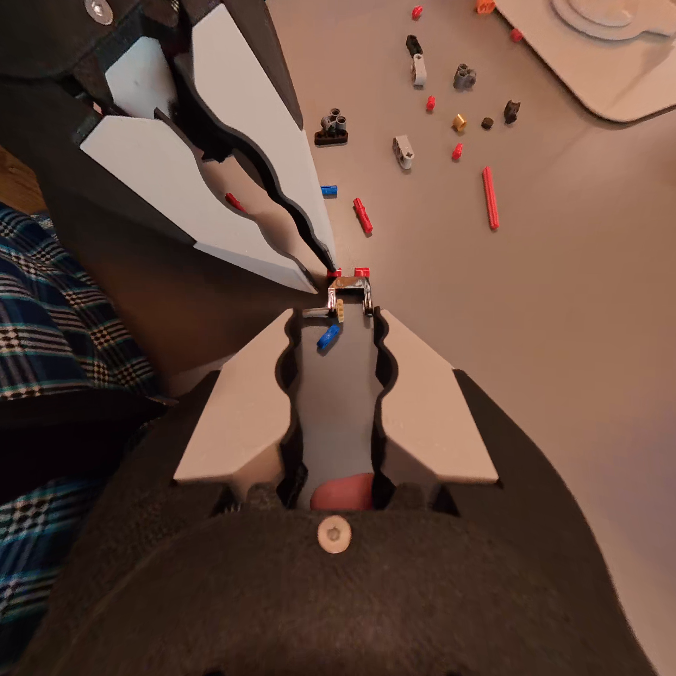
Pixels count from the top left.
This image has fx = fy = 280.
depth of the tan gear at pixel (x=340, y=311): 6.2 inches
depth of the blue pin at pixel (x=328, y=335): 6.0 inches
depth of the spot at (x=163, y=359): 5.9 inches
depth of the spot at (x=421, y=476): 2.6 inches
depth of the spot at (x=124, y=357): 5.1 inches
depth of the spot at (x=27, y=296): 3.7 inches
